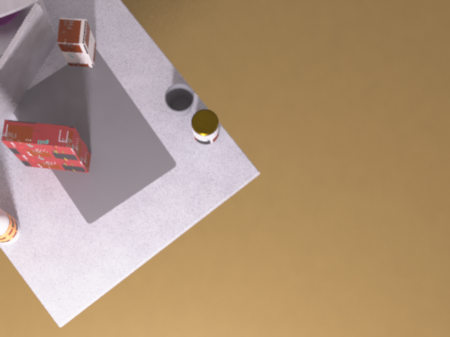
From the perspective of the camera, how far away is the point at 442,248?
3477 mm

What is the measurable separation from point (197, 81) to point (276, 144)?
36.3 centimetres

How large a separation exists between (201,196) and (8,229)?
0.52 m

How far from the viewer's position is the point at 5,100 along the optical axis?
2.73 metres

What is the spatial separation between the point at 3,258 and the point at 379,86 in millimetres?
1435

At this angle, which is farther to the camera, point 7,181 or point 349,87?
point 349,87

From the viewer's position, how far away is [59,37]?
2671 millimetres

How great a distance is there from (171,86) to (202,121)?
0.432 ft

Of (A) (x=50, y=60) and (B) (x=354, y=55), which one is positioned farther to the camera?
(B) (x=354, y=55)

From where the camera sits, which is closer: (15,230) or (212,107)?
(15,230)

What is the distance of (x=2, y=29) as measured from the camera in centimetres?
287.4

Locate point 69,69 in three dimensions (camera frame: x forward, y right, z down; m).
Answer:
(2.865, -0.437, -0.277)

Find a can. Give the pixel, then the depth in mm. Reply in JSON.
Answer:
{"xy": [205, 126], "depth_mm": 2715}

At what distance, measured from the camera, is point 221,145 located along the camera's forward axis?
9.242 feet

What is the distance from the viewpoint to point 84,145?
269.2 centimetres

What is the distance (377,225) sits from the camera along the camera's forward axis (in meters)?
3.50

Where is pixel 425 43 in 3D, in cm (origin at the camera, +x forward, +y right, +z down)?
(362.8, 71.4, -44.6)

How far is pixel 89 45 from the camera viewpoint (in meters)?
2.77
